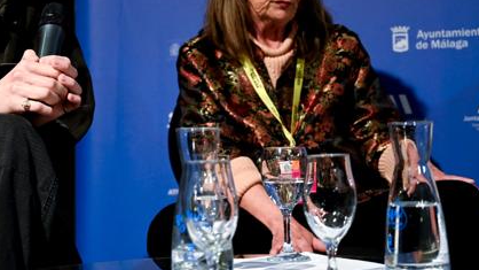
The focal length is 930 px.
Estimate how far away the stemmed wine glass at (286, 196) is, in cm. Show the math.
Endpoints: (283, 146), (283, 260)
Actual span ≈ 22.3 cm
Span in the image = 260 - 146 = 114 px
Depth = focal length · actual span / span in the image = 930 · 22.3 / 114 = 181.9 cm
